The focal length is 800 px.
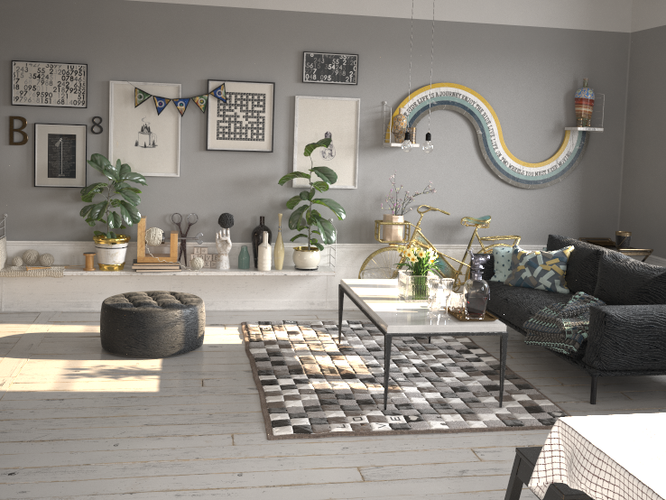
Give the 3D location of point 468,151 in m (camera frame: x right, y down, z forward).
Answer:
(1.25, -0.91, 7.27)

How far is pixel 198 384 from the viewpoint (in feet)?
16.4

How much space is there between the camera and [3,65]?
6.47 m

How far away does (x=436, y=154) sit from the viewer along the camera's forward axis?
7.22 metres

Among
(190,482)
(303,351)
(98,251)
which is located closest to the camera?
(190,482)

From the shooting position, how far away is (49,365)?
5300mm

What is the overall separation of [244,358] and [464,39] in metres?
3.55

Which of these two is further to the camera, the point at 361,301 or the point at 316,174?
the point at 316,174

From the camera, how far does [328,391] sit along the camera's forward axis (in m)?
4.89

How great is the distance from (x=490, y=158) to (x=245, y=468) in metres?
4.35

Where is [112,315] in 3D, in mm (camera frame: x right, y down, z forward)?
(-1505, 443, 5515)

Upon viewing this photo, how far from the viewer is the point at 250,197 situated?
6.98 m

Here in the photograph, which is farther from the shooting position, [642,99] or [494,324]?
[642,99]

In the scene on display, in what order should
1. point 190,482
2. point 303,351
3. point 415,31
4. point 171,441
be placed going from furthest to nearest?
point 415,31, point 303,351, point 171,441, point 190,482

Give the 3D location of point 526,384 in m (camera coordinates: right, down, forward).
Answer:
(1.24, 0.86, 5.14)

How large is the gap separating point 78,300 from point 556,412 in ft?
13.5

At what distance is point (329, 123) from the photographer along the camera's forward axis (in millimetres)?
6985

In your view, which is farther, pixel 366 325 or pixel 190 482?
pixel 366 325

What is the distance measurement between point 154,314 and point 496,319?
2.29 metres

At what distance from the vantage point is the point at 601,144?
7.49 meters

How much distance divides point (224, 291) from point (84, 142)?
1.74 m

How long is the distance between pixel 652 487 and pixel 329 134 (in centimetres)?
542

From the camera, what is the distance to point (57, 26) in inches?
256
